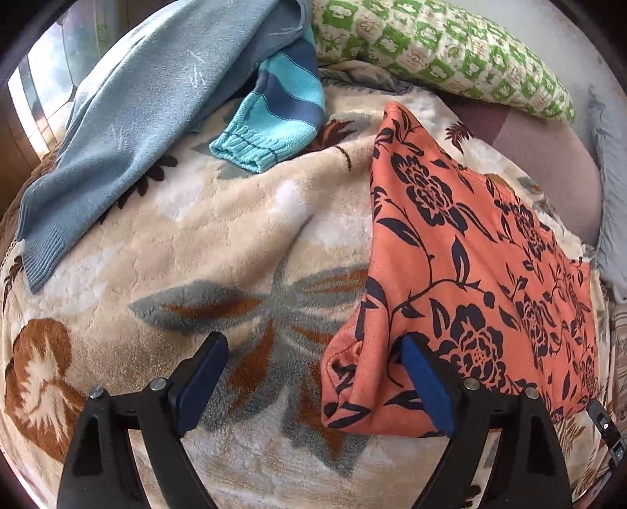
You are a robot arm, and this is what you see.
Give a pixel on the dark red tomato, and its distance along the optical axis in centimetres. Dark red tomato not visible.
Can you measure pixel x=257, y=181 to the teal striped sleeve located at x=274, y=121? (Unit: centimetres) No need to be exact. About 8 cm.
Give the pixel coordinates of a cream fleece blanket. x=220, y=243
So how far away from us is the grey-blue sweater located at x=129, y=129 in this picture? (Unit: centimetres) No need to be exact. About 14 cm.
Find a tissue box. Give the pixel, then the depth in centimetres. Not in frame.
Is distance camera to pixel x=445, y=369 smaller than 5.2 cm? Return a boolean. False
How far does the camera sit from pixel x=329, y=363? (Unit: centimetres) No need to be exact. About 12 cm.
